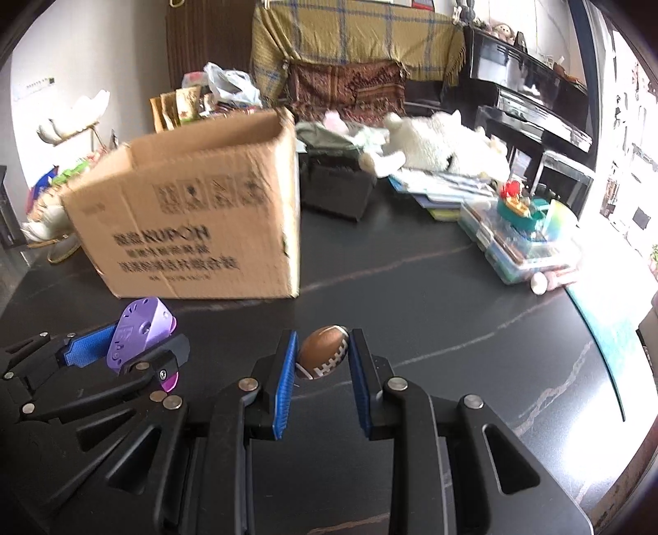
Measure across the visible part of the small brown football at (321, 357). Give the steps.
True span ≈ 2.6 cm
Edges: (317, 379), (328, 325)
Span in the image = sqrt((328 - 317)^2 + (379 - 325)^2) = 55 px
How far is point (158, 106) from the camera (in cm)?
105.8
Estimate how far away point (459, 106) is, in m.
1.177
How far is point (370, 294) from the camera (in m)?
0.254
